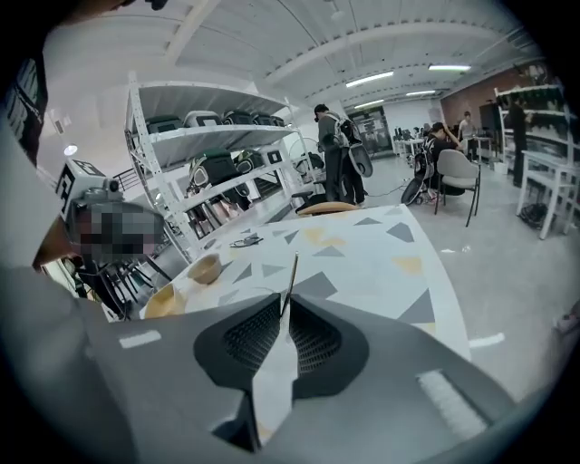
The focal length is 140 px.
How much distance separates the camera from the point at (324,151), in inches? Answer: 44.2 inches
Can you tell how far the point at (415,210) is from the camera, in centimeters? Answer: 141.9 centimeters
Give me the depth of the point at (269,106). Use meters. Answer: 1.449 meters
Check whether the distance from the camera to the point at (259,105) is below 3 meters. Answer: Yes
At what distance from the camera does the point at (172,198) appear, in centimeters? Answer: 58.0 centimeters
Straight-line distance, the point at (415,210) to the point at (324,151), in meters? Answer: 1.447 meters
